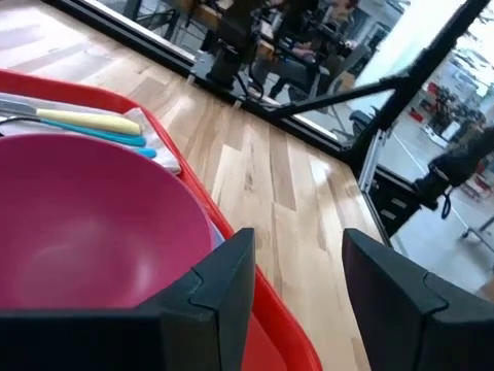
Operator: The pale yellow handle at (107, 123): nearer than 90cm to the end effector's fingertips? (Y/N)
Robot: Y.
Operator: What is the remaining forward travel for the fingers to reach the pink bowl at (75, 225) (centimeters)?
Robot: 13.8
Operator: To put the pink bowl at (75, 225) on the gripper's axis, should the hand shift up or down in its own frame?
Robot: down
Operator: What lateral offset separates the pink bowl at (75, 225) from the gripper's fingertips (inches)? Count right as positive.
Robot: -6.5
